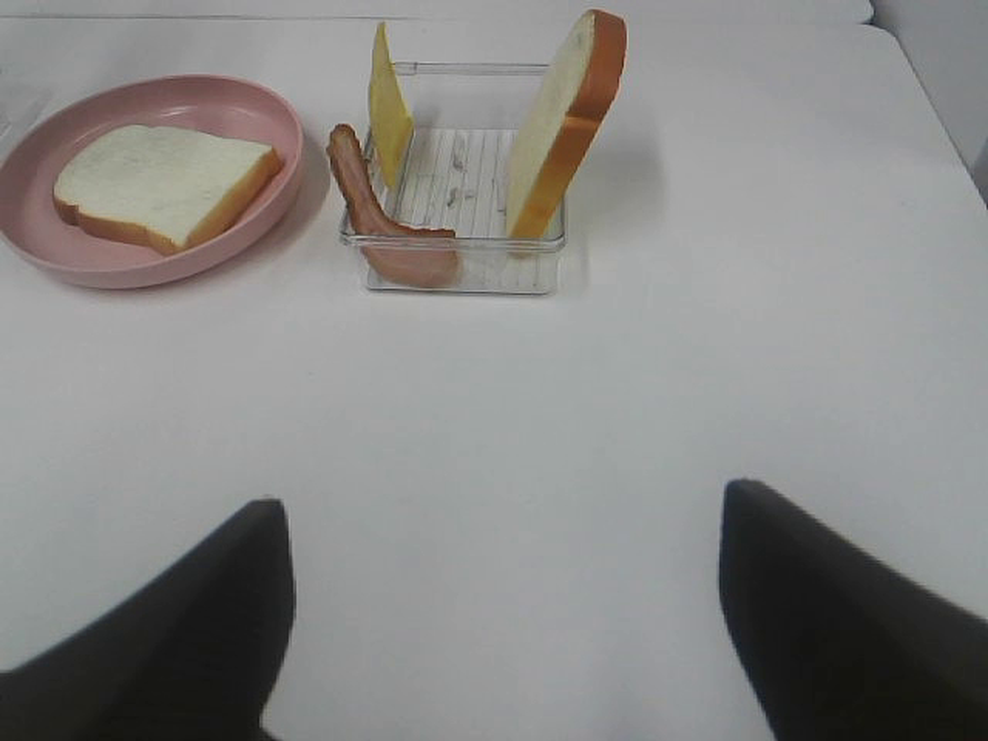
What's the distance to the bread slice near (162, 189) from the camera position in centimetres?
51.2 centimeters

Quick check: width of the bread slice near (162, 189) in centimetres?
12.9 centimeters

